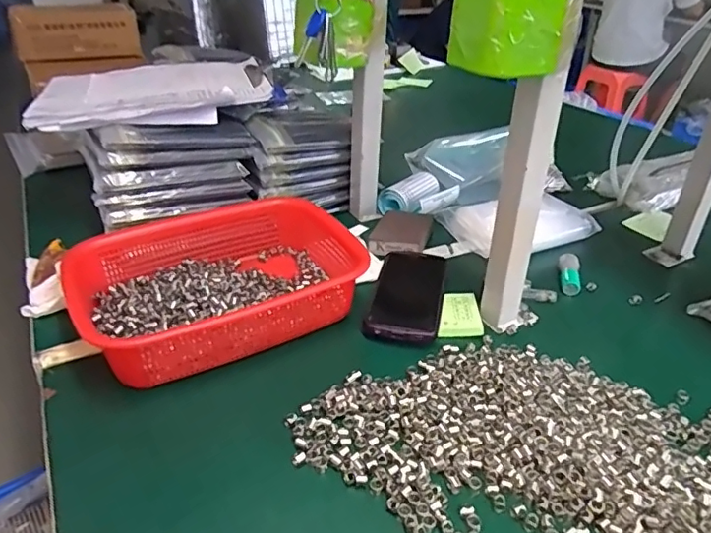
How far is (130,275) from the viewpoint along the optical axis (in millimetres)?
646

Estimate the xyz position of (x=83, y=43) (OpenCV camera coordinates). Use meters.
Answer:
(-0.705, -0.577, 1.421)

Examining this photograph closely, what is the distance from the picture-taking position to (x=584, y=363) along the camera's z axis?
1.826 ft

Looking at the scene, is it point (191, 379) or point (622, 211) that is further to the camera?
point (622, 211)

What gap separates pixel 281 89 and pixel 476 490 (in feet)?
2.21

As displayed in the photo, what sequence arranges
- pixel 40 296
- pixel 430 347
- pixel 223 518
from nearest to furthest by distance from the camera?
1. pixel 223 518
2. pixel 430 347
3. pixel 40 296

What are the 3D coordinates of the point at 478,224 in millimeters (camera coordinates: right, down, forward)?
(174, -60, 778)

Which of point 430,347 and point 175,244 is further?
point 175,244

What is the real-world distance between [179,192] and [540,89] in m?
0.48

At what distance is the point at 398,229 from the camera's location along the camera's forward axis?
2.483ft

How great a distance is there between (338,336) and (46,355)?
291 mm

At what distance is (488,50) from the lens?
414mm

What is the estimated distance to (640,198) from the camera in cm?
87.9

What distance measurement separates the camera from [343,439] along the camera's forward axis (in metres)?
0.47

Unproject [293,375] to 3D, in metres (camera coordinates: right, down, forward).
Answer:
(-0.062, 0.109, 0.559)

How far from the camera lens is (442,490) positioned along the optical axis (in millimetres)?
429

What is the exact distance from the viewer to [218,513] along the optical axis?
1.617ft

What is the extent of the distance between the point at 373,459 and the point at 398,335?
15.2 centimetres

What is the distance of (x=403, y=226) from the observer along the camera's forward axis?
0.76m

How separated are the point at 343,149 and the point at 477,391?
43.5cm

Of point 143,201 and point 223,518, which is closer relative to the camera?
point 223,518

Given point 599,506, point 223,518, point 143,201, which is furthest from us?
point 143,201

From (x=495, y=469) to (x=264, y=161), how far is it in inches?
19.28
